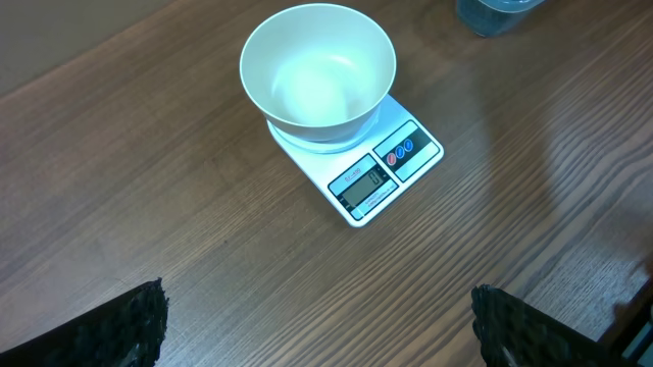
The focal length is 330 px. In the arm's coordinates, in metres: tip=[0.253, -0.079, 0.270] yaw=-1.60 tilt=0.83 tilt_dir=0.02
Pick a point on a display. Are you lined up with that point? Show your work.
Display: pixel (370, 181)
Where the gripper would land, going straight down: (338, 309)
Error right in the picture ≈ 0.039 m
Error up in the picture ≈ 0.142 m
Picture right, in the arm's axes = (cos(yaw), sin(yaw)) = (cos(-1.60), sin(-1.60)) = (-0.029, -1.000)
Picture up, in the arm's axes = (-sin(yaw), cos(yaw)) = (1.000, -0.029)
Move = error right * picture right + error up * picture up = 0.039 * (-0.029, -1.000) + 0.142 * (1.000, -0.029) = (0.141, -0.043) m
Target = tip + move = (0.253, -0.079) + (0.141, -0.043) = (0.394, -0.122) m
Distance to move = sqrt(0.141^2 + (-0.043)^2) = 0.147 m
Lined up (within 0.02 m)? 0.147 >= 0.02, so no
